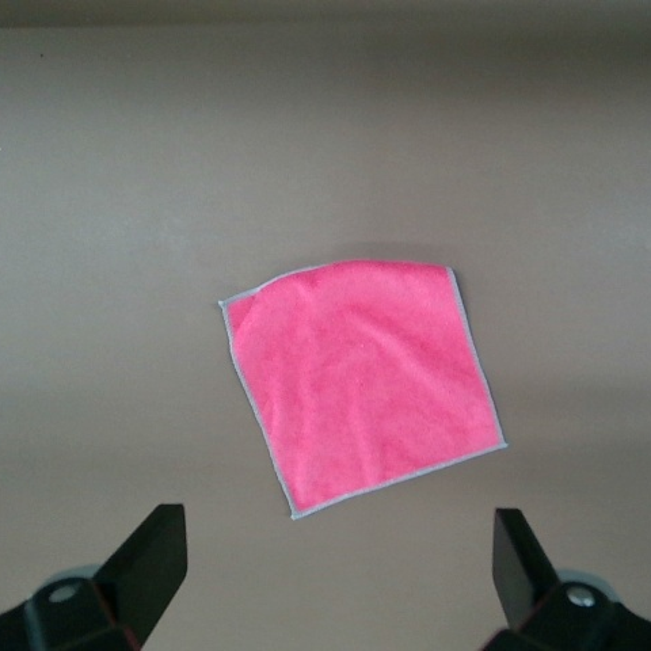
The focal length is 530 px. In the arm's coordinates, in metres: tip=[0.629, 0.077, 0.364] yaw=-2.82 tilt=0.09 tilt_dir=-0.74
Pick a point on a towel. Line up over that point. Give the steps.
Towel: pixel (356, 360)
Where the gripper would land: (381, 372)
Error right in the picture ~ -0.025 m
Error up in the picture ~ 0.014 m
Picture right, in the arm's axes = (cos(yaw), sin(yaw)) = (cos(-2.82), sin(-2.82)) = (-0.949, -0.316)
Picture up, in the arm's axes = (-sin(yaw), cos(yaw)) = (0.316, -0.949)
Move = error right * picture right + error up * picture up = -0.025 * (-0.949, -0.316) + 0.014 * (0.316, -0.949) = (0.028, -0.005) m
Target = tip + move = (0.629, 0.077) + (0.028, -0.005) = (0.657, 0.072) m
Length of the move = sqrt(0.028**2 + (-0.005)**2) = 0.028 m
Lined up before moving (within 0.02 m)? 0.028 >= 0.02, so no
